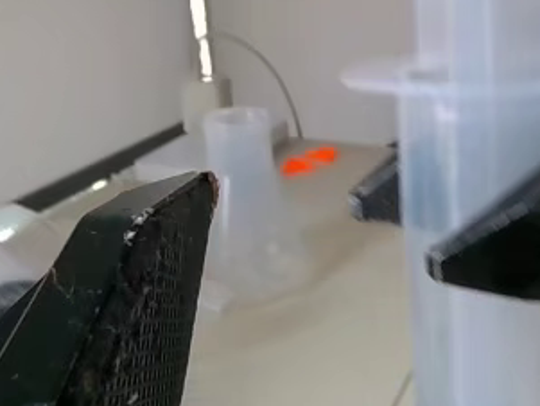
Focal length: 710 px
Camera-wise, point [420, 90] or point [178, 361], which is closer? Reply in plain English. Between point [420, 90] and point [178, 361], the one that comes first in depth is point [178, 361].
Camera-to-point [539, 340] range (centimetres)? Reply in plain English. The estimated depth of point [539, 340] from the camera is 13.6 cm.
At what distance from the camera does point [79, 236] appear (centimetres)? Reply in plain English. Relative to the camera, point [79, 236] sits at a depth of 7.9 cm.
